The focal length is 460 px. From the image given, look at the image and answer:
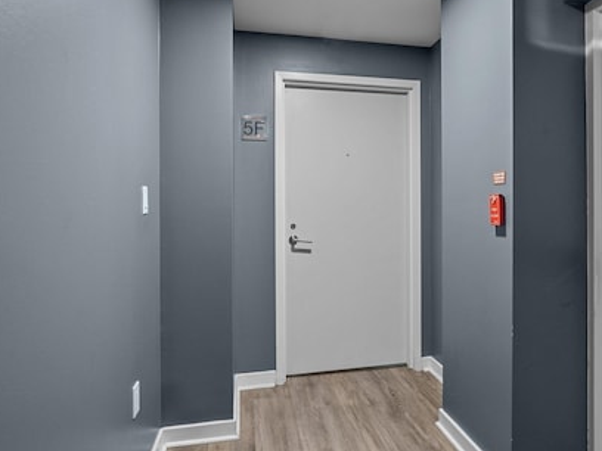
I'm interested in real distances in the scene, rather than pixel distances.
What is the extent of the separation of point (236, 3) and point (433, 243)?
2126 mm

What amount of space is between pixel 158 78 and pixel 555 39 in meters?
1.89

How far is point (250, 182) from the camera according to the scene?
325cm

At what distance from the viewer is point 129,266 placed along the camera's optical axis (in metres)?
1.89

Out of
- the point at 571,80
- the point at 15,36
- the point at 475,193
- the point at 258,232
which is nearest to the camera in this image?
the point at 15,36

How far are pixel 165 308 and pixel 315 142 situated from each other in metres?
1.52

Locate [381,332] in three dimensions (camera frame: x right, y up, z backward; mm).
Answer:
(617, -802, -3485)

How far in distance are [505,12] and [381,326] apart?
2.35 meters

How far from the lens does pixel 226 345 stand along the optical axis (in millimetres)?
2614

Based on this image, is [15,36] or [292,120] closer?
[15,36]

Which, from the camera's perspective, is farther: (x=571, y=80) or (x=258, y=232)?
(x=258, y=232)

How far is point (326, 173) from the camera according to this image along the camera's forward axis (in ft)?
11.0

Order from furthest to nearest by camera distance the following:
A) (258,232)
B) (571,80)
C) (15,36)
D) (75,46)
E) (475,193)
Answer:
(258,232) > (475,193) > (571,80) > (75,46) > (15,36)

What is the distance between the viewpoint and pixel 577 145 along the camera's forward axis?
72.4 inches

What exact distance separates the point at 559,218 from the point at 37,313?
1842mm

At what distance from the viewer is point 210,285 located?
2.58 meters

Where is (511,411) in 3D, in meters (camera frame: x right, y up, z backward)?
(0.88, -0.78, -1.88)

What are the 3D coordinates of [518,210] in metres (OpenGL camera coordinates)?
(0.91, 0.06, -1.83)

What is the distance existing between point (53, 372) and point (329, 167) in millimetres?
2430

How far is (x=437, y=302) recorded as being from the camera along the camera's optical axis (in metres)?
3.42

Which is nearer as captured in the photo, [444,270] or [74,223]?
[74,223]

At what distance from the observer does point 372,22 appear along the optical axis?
2.92 m

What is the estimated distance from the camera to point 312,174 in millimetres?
3340
